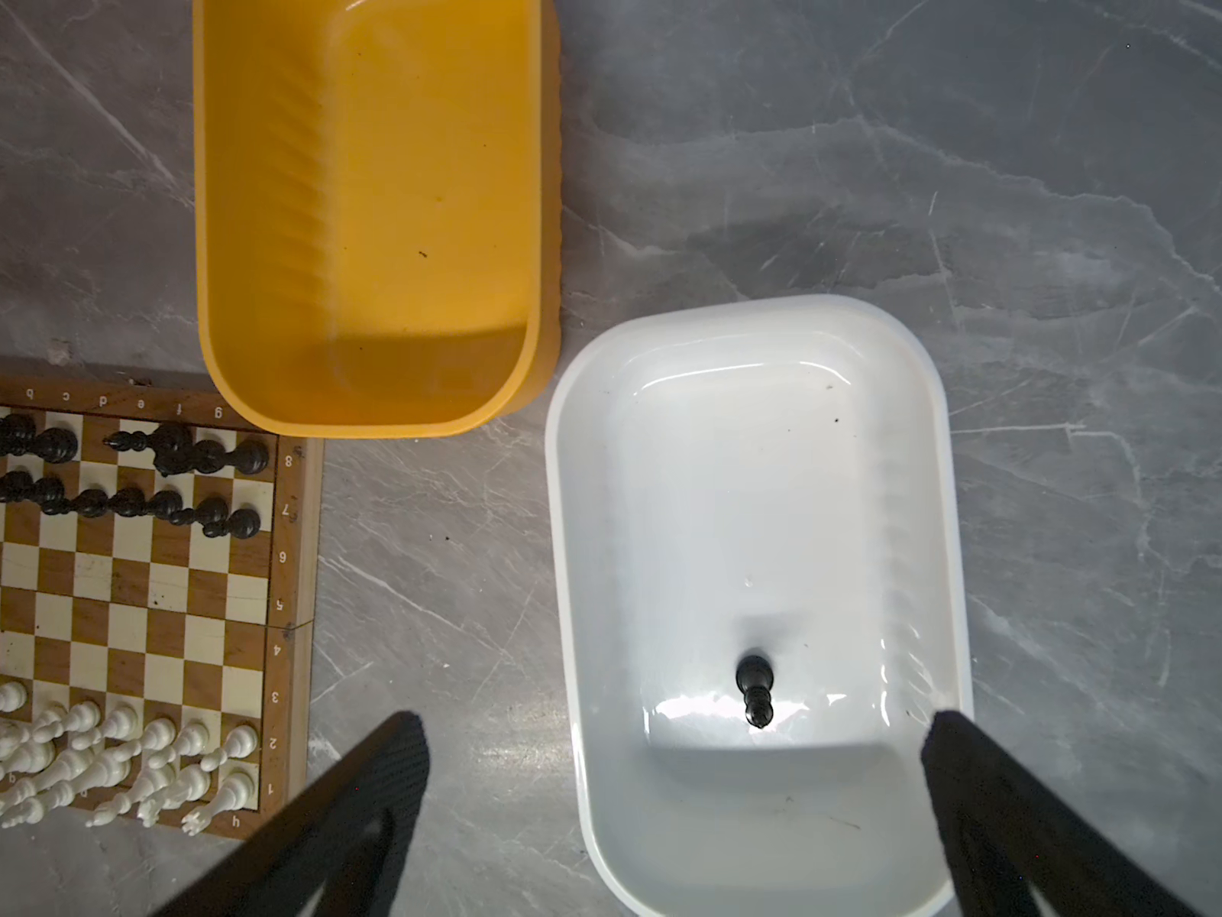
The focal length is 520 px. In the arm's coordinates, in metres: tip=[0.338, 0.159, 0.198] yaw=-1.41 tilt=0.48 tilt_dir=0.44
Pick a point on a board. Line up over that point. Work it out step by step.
Board: at (107, 609)
Spot straight below the gripper: (715, 539)
Gap right in the picture: about -0.359 m
Gap up in the picture: about -0.043 m
Picture right, in the arm's axes = (cos(yaw), sin(yaw)) = (cos(-1.41), sin(-1.41)) = (0.160, -0.987)
Picture up, in the arm's axes = (-sin(yaw), cos(yaw)) = (0.987, 0.160)
Move = gap right * picture right + gap up * picture up = -0.359 * (0.160, -0.987) + (-0.043) * (0.987, 0.160) = (-0.100, 0.347) m
New position = tip + move = (0.338, 0.159) + (-0.100, 0.347) = (0.238, 0.506) m
Distance to move = sqrt((-0.100)^2 + 0.347^2) = 0.361 m
Lined up before the move (within 0.02 m)? 0.361 >= 0.02, so no
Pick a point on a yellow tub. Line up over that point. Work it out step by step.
Yellow tub: at (377, 112)
Spot straight below the gripper: (715, 539)
Gap right in the picture: about -0.191 m
Gap up in the picture: about 0.224 m
Picture right, in the arm's axes = (cos(yaw), sin(yaw)) = (cos(-1.41), sin(-1.41)) = (0.160, -0.987)
Picture up, in the arm's axes = (-sin(yaw), cos(yaw)) = (0.987, 0.160)
Move = gap right * picture right + gap up * picture up = -0.191 * (0.160, -0.987) + 0.224 * (0.987, 0.160) = (0.191, 0.224) m
New position = tip + move = (0.338, 0.159) + (0.191, 0.224) = (0.529, 0.383) m
Distance to move = sqrt(0.191^2 + 0.224^2) = 0.294 m
Lined up before the move (within 0.02 m)? 0.294 >= 0.02, so no
